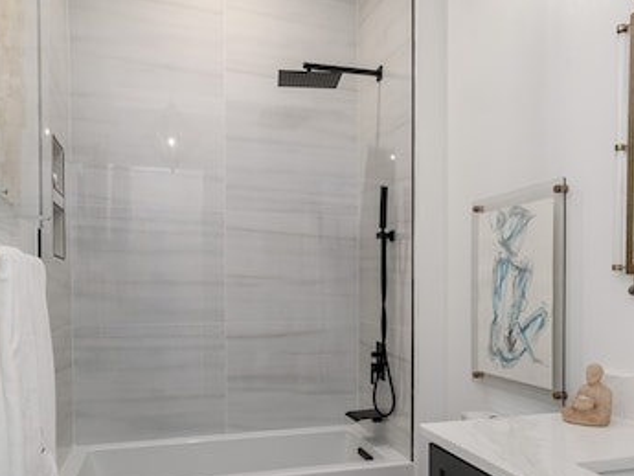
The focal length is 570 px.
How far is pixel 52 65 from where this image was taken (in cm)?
249

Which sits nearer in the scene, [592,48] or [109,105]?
[592,48]

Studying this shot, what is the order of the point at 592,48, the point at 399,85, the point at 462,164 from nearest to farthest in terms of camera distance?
the point at 592,48 < the point at 462,164 < the point at 399,85

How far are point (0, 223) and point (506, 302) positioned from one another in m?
1.59

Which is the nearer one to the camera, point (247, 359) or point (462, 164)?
point (462, 164)

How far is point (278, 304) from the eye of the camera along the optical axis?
10.5ft

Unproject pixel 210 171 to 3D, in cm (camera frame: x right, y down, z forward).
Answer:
(-56, -34, 317)

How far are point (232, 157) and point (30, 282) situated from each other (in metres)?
1.93

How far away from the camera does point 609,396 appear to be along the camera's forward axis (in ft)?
4.87

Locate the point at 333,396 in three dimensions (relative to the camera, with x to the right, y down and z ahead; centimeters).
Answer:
(10, 91, 322)

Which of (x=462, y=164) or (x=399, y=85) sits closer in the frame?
(x=462, y=164)

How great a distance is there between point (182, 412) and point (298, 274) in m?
0.96

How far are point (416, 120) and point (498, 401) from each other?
1170 millimetres

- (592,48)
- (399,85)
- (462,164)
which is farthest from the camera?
(399,85)

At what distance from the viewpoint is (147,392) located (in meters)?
2.99

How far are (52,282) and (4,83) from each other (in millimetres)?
1186

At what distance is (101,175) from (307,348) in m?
1.39

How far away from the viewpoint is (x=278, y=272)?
322 cm

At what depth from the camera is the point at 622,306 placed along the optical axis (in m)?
1.59

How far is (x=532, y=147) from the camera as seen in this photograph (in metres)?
2.04

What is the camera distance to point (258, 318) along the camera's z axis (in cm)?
318

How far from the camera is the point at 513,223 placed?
201 centimetres

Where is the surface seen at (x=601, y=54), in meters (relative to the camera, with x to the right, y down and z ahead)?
(0.90, -0.57, 1.77)
